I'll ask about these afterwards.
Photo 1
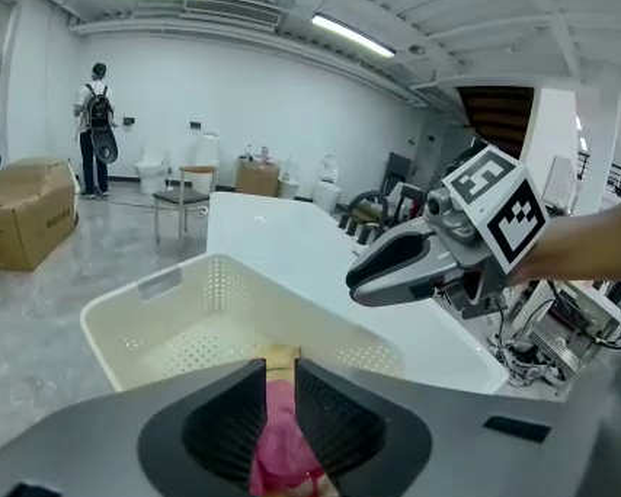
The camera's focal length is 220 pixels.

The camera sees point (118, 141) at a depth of 2.67 metres.
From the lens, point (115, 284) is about 1.09 metres away.
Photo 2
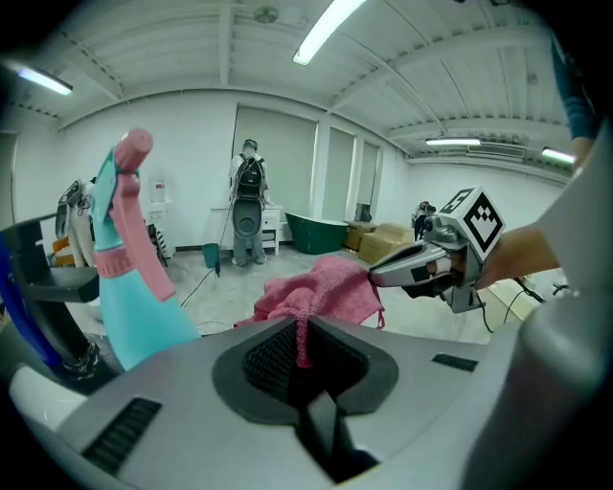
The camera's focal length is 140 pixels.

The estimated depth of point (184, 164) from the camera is 1.75 metres.
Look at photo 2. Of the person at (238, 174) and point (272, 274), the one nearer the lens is the person at (238, 174).
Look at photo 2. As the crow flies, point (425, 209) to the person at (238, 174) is 3.77 metres.
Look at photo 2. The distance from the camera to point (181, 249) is 2.13 metres.
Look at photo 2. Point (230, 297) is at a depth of 1.32 metres.
